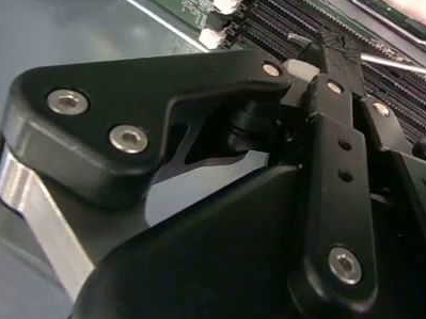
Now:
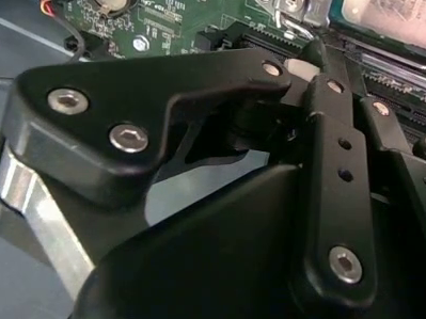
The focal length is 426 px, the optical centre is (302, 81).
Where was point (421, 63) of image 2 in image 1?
[418, 37]
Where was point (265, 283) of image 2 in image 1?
on the gripper
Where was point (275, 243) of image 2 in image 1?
on the gripper
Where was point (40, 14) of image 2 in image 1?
out of view
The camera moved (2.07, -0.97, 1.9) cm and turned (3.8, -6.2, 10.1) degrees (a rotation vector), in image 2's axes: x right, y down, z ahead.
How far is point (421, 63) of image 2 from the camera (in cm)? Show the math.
Same point in image 1: (418, 37)
Lens distortion: small
With the camera's turn undone = (418, 37) rotated by (-3.8, 6.2, -10.1) degrees = (461, 40)
Parallax in x = 461 - 421 = 40 px
Pixels from centre = 461 - 302 = 159 px
Depth = (focal length · move right - pixels from centre · move ahead) / parallax = (426 · 2.07 - 159 · 1.9) / 40 = (881.82 - 302.1) / 40 = 579.72 / 40 = 14.5 cm
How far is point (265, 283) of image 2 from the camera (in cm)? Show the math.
Same point in image 1: it moves with the camera, so can't triangulate
Depth ≈ 6.2 cm
